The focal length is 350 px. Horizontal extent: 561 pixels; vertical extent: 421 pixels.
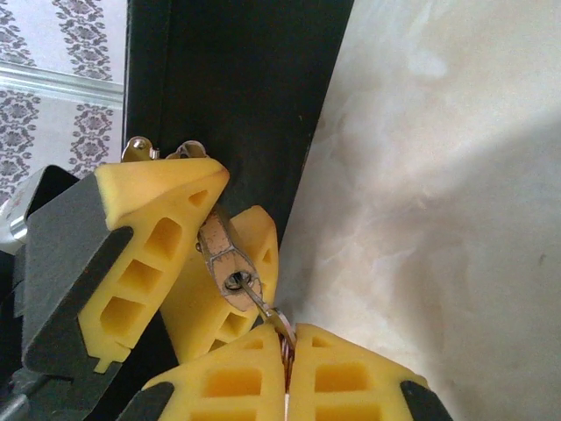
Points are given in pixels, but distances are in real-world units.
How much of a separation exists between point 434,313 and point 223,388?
57 millimetres

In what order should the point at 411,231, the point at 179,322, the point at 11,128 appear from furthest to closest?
the point at 11,128 → the point at 179,322 → the point at 411,231

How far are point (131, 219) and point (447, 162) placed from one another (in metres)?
0.084

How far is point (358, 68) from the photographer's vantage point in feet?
0.446

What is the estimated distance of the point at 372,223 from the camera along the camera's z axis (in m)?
0.119

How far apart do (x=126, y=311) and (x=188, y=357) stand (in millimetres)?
30

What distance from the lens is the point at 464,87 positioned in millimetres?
87

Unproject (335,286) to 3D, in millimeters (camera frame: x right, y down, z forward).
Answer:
(22, 29, 139)

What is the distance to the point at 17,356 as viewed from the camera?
0.095 meters

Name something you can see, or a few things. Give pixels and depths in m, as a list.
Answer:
- Starry Night box [237, 79]: 0.143 m
- key [260, 301]: 0.108 m
- brass padlock [223, 254]: 0.097 m

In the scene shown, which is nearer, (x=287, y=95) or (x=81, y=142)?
(x=287, y=95)

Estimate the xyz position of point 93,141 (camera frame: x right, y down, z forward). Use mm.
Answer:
(-392, -152, 716)

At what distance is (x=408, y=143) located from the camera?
105mm

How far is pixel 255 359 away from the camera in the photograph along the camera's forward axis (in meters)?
0.072

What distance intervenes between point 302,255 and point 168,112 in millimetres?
89

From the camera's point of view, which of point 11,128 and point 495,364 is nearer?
point 495,364

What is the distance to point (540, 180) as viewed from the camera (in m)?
0.068

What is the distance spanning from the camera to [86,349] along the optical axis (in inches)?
3.42
